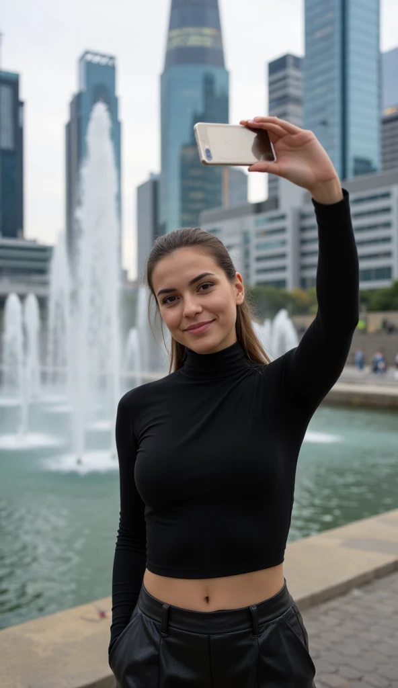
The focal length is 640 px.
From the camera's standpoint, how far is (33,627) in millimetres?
3541

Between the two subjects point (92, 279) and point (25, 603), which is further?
point (92, 279)

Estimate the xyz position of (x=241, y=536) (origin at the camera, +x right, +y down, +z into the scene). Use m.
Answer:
(0.10, 0.46, 1.53)

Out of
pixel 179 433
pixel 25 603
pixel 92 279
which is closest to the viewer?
pixel 179 433

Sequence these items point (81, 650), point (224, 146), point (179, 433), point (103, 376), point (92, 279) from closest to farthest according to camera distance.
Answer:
point (224, 146) < point (179, 433) < point (81, 650) < point (92, 279) < point (103, 376)

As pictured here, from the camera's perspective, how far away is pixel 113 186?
15281 mm

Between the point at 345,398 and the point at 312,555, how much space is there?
13.2 meters

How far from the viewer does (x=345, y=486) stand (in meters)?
8.65

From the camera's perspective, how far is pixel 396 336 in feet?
116

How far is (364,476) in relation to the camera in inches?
364

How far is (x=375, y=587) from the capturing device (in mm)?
4492

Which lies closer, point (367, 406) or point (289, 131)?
point (289, 131)

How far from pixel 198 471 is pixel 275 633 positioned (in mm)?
418

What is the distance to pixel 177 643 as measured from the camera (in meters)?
1.51

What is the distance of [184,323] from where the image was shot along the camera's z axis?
66.2 inches

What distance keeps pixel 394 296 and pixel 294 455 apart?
203 feet

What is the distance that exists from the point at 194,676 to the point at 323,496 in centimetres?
689

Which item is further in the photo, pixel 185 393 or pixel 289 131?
pixel 185 393

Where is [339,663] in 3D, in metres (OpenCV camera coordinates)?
(0.75, 1.71, 3.44)

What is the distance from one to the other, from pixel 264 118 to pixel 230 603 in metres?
1.11

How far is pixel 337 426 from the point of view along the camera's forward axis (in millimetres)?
13969

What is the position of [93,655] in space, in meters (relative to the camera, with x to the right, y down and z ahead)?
(-0.52, 1.53, 3.16)

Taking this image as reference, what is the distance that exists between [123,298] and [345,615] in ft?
194
